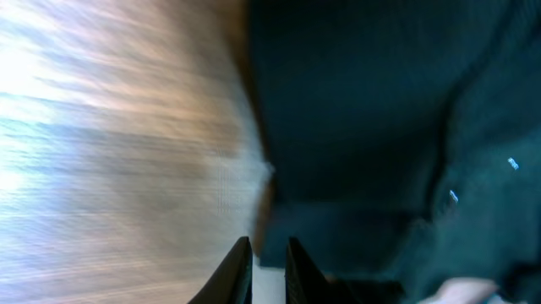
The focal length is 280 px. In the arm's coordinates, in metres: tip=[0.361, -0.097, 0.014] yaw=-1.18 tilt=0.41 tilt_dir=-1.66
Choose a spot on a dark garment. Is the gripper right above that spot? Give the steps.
Dark garment: at (399, 80)
Where the gripper would land: (245, 196)
Gap right in the picture ≈ 0.056 m
Gap up in the picture ≈ 0.047 m
Picture right, in the arm's axes = (cos(yaw), sin(yaw)) = (cos(-1.18), sin(-1.18)) = (0.381, -0.925)
Picture up, in the arm's axes = (-sin(yaw), cos(yaw)) = (0.925, 0.381)
Move = gap right × picture right + gap up × picture up = 0.056 × (0.381, -0.925) + 0.047 × (0.925, 0.381) = (0.065, -0.034) m
Goal = tip + move = (0.361, -0.097) + (0.065, -0.034) = (0.426, -0.131) m
Distance to move = √(0.065² + (-0.034)²) = 0.073 m
Lined up (within 0.02 m)? 0.073 ≥ 0.02, so no
